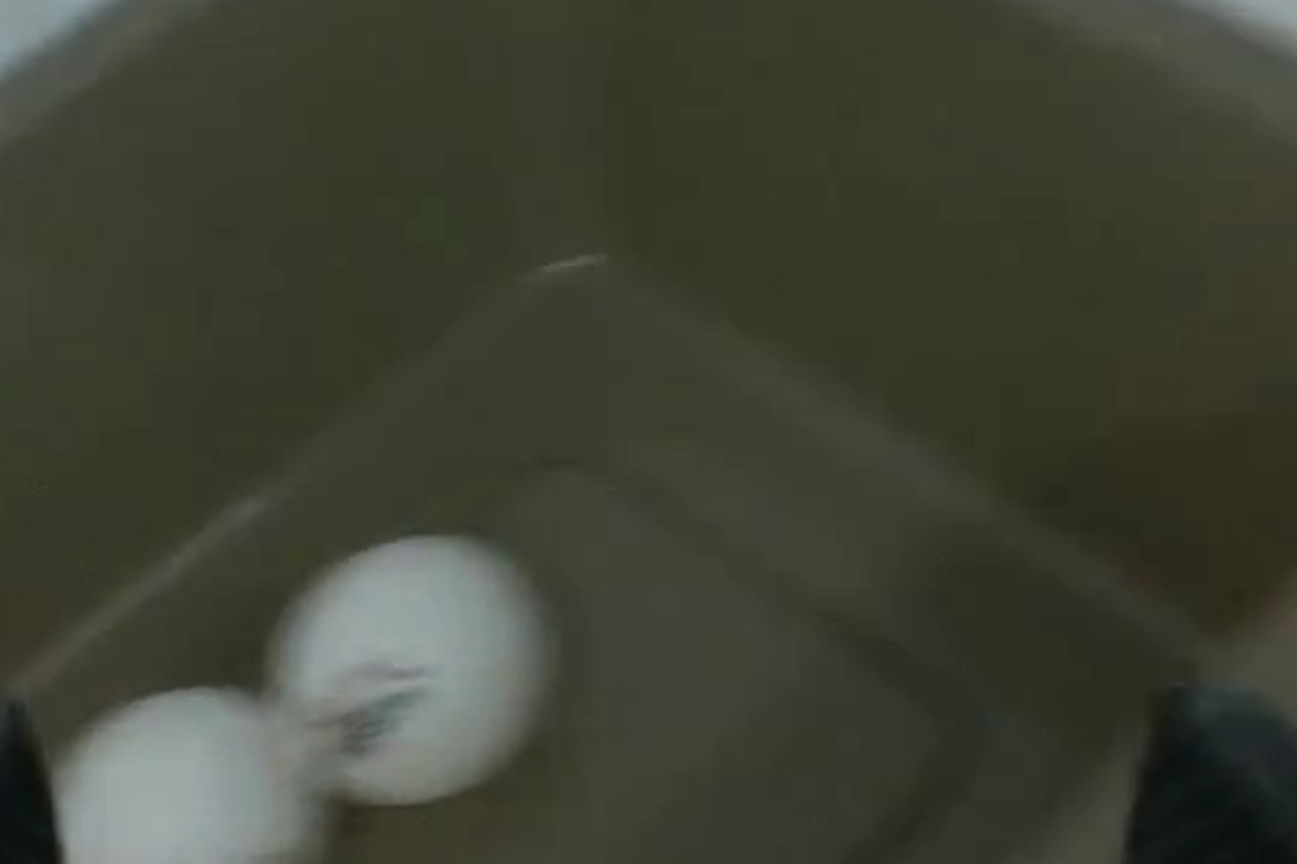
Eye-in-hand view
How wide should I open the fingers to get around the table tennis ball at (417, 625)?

0.041 m

